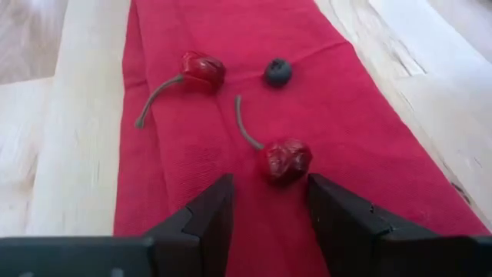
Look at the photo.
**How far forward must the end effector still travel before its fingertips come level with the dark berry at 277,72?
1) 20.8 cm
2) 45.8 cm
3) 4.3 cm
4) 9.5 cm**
3) 4.3 cm

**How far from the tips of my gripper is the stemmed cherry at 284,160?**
1.2 cm

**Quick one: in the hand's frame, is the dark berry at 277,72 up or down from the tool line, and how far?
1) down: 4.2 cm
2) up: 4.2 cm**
2) up: 4.2 cm

